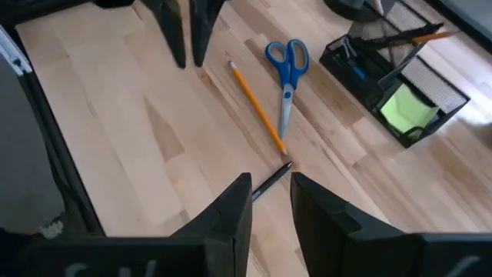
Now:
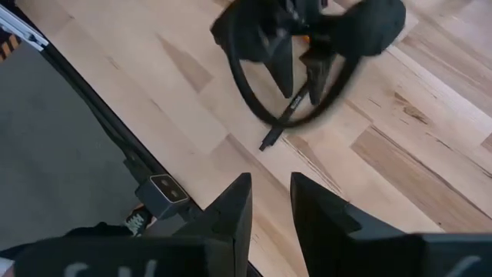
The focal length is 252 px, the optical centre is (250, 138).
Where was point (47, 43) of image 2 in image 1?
[30, 70]
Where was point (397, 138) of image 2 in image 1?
hidden
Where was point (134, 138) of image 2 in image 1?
[82, 188]
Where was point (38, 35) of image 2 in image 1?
[24, 60]
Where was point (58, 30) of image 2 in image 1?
[48, 63]
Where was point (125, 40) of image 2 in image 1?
[112, 93]
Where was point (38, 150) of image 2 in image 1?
out of view
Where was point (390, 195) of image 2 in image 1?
out of view
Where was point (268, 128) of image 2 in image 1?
hidden
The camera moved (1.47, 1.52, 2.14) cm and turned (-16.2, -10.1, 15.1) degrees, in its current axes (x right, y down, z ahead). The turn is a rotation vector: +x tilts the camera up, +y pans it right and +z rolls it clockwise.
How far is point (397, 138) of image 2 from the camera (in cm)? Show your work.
In image 1: hidden, so can't triangulate
Depth ≈ 29.8 cm
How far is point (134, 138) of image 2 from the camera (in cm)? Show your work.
In image 1: (82, 188)
Lens distortion: small
With the camera's turn undone = (82, 188) rotated by (16.2, 10.1, -15.1) degrees = (151, 147)
Shift in x = 151 − 134 = 17 px
Pixels from centre = 151 − 250 = -99 px
Depth = (focal length × move right − pixels from centre × move ahead) ÷ shift = (252 × 1.47 − (-99) × 2.14) ÷ 17 = (370.44 − (-211.86)) ÷ 17 = 582.3 ÷ 17 = 34.3 cm
